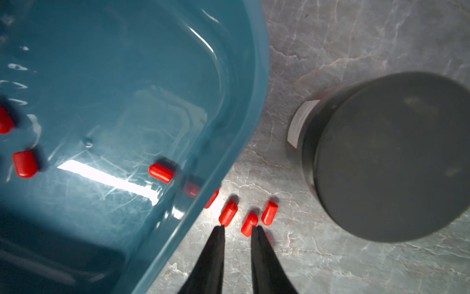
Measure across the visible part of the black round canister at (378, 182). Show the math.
Physical size ~ 6.5 cm
Opposite edges: (378, 77), (378, 241)
Apparent size = 241 - 77 = 164 px
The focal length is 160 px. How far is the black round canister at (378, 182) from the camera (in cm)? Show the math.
Distance = focal length * physical size / apparent size = 160 * 6.5 / 164 = 6.3 cm
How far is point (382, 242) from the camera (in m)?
0.07
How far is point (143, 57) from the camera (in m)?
0.12
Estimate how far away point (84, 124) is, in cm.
12.3
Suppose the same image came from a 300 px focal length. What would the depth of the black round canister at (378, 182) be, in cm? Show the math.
Distance = focal length * physical size / apparent size = 300 * 6.5 / 164 = 11.9 cm
